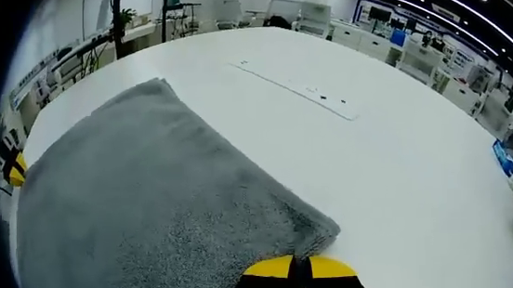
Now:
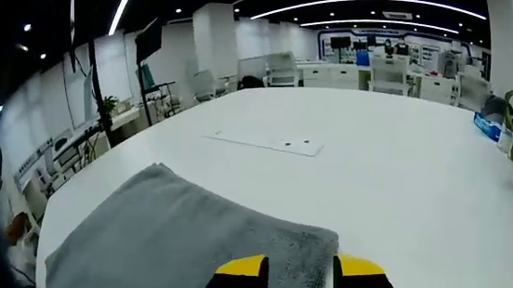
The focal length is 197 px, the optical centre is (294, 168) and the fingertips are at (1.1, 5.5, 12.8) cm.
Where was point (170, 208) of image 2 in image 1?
[160, 133]
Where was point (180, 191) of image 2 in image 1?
[174, 116]
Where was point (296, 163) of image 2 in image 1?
[326, 122]
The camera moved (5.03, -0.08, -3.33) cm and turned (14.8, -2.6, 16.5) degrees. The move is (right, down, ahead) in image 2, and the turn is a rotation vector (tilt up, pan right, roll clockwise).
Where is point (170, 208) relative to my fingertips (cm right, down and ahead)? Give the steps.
Same point in image 1: (160, 133)
Lens distortion: too large to triangulate
Estimated depth ~ 22.2 cm
Right of the camera ~ -16.6 cm
Down from the camera ~ 5.3 cm
From the fingertips = (right, down, depth) - fingertips = (-16.6, 5.3, 22.2) - (1.1, 5.5, 12.8) = (-17.7, -0.2, 9.4) cm
Would the fingertips close on that exact spot? no
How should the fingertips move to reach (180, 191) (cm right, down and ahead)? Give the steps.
Same point in image 1: (174, 116)
Lens distortion: too large to triangulate
Estimated depth ~ 25.3 cm
Right of the camera ~ -16.7 cm
Down from the camera ~ 3.4 cm
From the fingertips = (right, down, depth) - fingertips = (-16.7, 3.4, 25.3) - (1.1, 5.5, 12.8) = (-17.8, -2.1, 12.5) cm
Would the fingertips close on that exact spot? no
